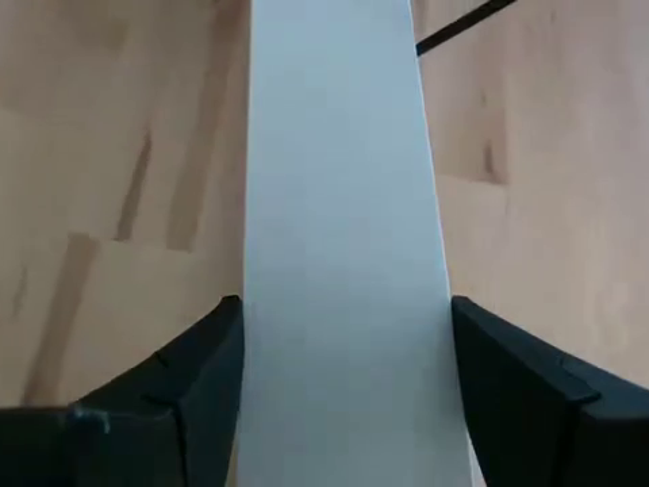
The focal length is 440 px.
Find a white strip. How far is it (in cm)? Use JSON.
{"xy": [352, 421], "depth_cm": 9.6}
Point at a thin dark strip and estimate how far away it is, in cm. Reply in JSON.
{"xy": [469, 20], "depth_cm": 22.4}
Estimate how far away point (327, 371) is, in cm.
10.0
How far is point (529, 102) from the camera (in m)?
0.218
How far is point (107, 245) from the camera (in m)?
0.157
